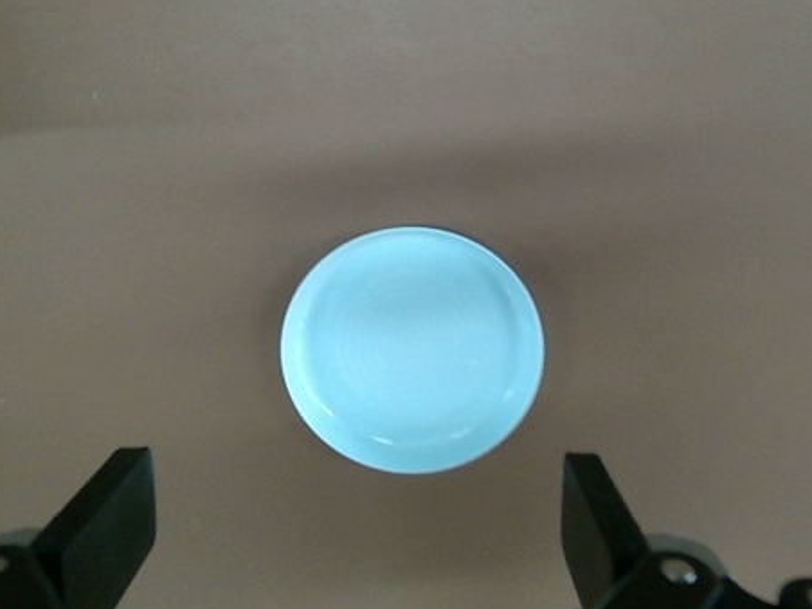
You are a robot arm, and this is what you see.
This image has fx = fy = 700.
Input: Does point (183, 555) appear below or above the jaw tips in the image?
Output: below
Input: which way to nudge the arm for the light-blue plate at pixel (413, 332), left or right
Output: right
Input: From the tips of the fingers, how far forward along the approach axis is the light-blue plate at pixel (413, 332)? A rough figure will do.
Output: approx. 13 in
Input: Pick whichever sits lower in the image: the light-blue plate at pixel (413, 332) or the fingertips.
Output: the fingertips
